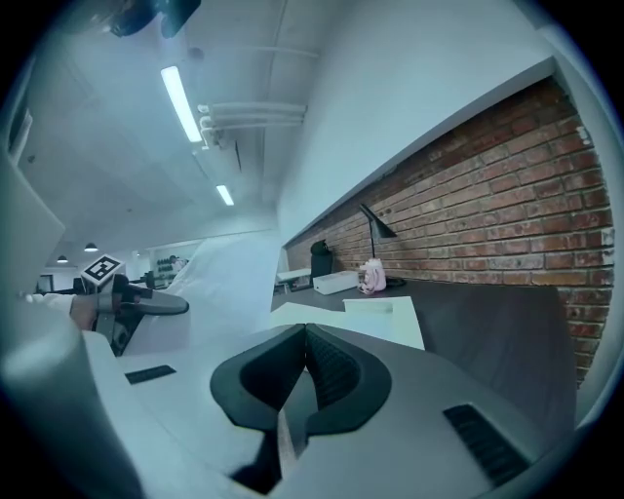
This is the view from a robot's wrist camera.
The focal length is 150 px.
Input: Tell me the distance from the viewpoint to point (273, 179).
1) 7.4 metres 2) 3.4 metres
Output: 2) 3.4 metres
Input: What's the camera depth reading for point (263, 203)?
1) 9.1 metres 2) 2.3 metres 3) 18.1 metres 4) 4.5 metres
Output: 4) 4.5 metres
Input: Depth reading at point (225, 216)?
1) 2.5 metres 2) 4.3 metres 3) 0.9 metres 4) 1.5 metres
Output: 2) 4.3 metres
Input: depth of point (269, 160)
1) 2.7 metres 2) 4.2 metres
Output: 1) 2.7 metres
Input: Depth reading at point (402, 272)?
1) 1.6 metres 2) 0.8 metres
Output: 2) 0.8 metres
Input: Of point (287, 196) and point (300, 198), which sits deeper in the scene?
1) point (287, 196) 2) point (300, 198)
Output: 1) point (287, 196)
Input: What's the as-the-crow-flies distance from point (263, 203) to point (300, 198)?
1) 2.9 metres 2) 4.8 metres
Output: 1) 2.9 metres
